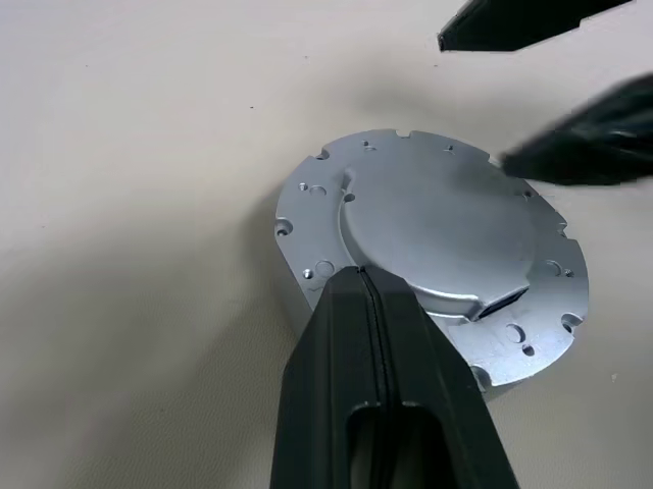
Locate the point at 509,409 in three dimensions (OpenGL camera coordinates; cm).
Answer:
(6.2, -5.5, -13.6)

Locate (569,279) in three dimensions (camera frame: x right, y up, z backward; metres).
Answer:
(0.069, -0.009, -0.114)

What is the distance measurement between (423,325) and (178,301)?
0.098 metres

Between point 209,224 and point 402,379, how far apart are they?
0.392ft

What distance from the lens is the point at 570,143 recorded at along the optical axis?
10.3cm

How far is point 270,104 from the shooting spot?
0.686 feet

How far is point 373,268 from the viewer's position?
98 mm

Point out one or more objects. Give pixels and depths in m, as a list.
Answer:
- round silver lid [439,219]: 0.118 m
- motor housing [299,289]: 0.106 m

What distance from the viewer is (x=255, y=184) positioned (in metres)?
0.176

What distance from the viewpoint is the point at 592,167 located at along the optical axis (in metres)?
0.108

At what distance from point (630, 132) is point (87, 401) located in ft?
0.528

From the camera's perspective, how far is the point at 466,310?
0.106 m

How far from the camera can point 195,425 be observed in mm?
118

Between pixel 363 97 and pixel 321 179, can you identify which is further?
pixel 363 97

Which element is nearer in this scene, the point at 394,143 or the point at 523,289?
the point at 523,289

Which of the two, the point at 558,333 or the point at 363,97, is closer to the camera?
the point at 558,333

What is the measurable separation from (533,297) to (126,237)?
5.43 inches

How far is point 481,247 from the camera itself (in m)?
0.114
